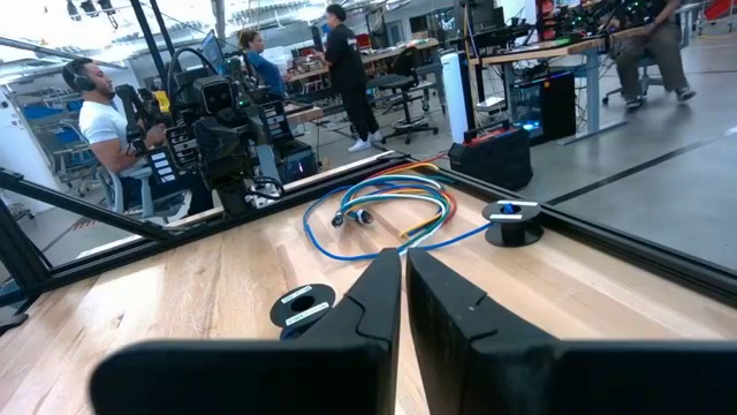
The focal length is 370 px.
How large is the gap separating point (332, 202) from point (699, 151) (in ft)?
8.889

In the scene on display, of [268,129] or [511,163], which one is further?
[511,163]

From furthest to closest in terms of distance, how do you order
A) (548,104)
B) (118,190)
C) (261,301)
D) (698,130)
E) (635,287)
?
(548,104), (698,130), (118,190), (261,301), (635,287)

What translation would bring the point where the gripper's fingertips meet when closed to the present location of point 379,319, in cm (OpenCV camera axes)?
(-0.8, 0.2, -4.5)

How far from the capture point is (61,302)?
1.956 feet

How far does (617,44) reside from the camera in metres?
3.151

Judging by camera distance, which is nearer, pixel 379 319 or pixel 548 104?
pixel 379 319

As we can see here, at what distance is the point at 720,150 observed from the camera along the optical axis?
2.263 metres

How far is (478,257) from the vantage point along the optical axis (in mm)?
430

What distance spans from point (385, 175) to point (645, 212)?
1.763 m

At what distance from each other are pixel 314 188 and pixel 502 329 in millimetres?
727

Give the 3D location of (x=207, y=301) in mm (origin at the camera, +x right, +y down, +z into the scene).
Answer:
(-211, 128, 487)

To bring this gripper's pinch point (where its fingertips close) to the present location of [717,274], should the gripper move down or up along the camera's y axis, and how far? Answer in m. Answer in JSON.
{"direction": "down", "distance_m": 0.039}

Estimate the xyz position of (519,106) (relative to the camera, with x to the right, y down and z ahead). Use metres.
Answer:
(1.406, -0.899, 3.400)

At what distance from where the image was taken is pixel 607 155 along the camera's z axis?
103.49 inches

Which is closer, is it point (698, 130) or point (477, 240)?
point (477, 240)

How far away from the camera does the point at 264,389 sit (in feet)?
0.111

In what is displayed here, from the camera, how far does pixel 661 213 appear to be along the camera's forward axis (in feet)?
5.938

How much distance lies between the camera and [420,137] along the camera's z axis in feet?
13.700

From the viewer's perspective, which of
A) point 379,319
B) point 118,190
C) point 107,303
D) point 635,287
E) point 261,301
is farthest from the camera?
point 118,190

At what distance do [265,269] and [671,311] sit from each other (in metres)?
0.459

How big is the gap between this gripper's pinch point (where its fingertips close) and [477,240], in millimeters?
379

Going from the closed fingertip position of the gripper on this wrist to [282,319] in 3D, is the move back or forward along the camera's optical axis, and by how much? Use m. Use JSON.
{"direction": "forward", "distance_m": 0.244}

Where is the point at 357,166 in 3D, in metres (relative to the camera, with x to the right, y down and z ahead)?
(-0.023, -0.087, 0.854)

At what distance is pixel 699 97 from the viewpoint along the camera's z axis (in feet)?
10.568

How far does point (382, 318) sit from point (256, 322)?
1.293 ft

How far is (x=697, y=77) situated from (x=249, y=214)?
16.021 feet
